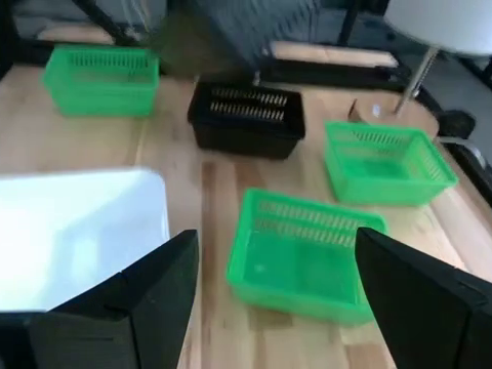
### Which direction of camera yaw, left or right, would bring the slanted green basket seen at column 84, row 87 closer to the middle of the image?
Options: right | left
left

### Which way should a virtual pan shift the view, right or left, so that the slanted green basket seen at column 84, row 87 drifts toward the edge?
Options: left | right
right

